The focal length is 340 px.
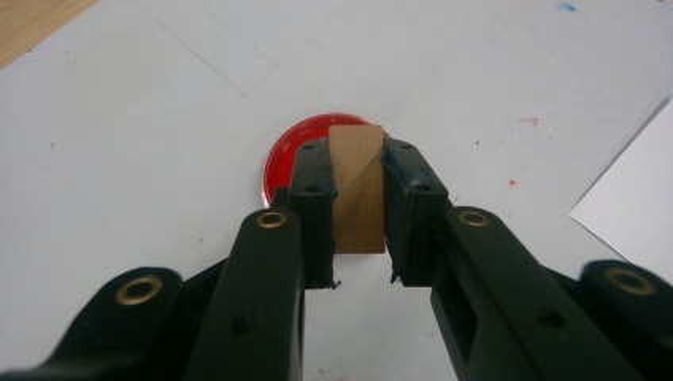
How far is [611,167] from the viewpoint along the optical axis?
0.629 ft

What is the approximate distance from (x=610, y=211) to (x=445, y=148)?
0.306ft

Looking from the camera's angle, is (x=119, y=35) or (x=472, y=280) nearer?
(x=472, y=280)

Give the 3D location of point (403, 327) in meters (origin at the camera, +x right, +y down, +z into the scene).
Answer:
(0.035, 0.069, 0.172)

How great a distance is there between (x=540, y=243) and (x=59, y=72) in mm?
330

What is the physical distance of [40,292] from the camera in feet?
0.618

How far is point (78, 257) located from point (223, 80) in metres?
0.138

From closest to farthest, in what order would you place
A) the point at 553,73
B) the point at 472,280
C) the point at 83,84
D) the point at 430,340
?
1. the point at 472,280
2. the point at 430,340
3. the point at 553,73
4. the point at 83,84

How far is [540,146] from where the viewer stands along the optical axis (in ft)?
0.654

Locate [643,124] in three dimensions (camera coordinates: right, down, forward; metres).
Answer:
(0.181, -0.038, 0.200)

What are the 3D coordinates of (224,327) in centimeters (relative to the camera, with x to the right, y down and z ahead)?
(-1.6, 2.0, 5.0)

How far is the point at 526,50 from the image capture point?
22.2cm

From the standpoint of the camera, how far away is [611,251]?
0.178m

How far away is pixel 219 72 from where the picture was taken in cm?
23.2

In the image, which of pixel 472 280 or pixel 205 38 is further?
pixel 205 38

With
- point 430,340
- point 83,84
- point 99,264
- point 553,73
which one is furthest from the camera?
point 83,84

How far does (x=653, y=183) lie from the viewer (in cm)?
18.8

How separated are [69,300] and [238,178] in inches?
4.42

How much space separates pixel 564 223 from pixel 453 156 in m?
0.068

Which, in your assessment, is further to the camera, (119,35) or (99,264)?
(119,35)

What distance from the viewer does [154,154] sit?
214mm

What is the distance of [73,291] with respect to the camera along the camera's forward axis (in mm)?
187

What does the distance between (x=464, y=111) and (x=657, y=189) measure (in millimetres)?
111
